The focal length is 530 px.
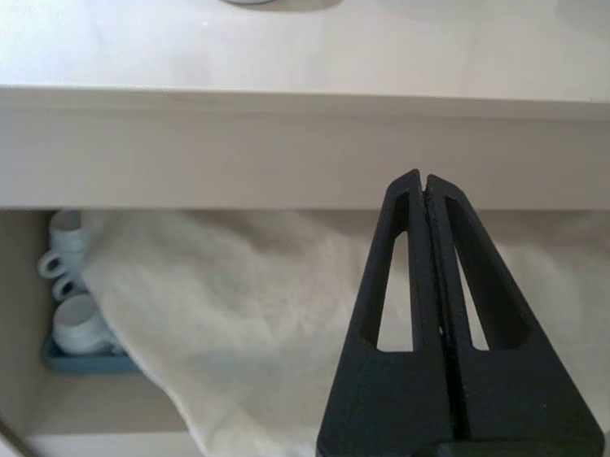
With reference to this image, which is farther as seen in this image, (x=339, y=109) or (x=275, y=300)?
(x=275, y=300)

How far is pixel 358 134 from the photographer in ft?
1.117

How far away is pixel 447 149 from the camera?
0.346 meters

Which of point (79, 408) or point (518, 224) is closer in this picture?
point (518, 224)

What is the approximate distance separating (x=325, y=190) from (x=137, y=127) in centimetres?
12.9

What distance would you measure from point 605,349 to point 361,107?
536mm

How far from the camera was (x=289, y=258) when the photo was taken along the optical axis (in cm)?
63.1

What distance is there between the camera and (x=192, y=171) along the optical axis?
373mm

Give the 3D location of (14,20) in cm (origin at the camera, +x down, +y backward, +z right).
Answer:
(-14.3, -38.9, -19.6)

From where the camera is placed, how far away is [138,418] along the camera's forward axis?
0.705 meters

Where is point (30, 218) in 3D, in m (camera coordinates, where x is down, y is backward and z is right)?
(-0.013, -0.701, -0.331)

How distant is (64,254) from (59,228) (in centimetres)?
3.5

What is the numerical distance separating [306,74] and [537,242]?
0.397 meters

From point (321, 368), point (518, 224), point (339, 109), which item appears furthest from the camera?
point (321, 368)

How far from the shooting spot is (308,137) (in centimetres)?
34.5

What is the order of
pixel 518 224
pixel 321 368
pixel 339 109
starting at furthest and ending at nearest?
pixel 321 368 → pixel 518 224 → pixel 339 109

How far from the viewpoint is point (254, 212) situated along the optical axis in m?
0.653

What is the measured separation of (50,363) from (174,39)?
0.532m

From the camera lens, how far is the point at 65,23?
0.386 meters

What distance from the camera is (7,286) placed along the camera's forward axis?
0.660m

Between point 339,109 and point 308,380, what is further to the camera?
point 308,380

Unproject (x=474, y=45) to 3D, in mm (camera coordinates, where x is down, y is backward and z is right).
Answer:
(-131, -364, 121)

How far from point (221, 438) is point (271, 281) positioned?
21.1cm
